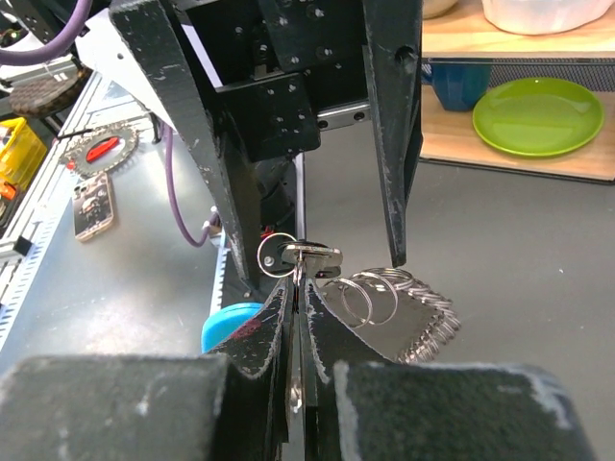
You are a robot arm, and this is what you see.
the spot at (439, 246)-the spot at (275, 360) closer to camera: spot at (275, 360)
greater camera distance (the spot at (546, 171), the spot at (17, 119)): spot at (17, 119)
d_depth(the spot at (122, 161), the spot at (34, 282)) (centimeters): 12.9
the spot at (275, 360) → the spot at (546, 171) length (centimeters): 50.7
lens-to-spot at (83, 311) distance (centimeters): 55.0
